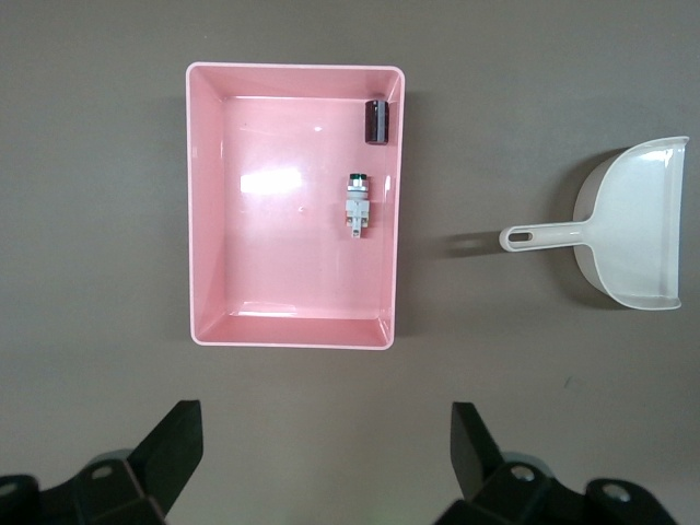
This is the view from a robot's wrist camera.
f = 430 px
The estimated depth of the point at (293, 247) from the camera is 23.1 inches.
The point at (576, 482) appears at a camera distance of 24.8 inches.
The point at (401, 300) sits 23.6 inches from the camera.
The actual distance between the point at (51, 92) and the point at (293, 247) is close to 15.1 inches.
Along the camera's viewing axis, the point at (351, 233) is 23.0 inches out.
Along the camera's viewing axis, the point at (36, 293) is 23.2 inches out.
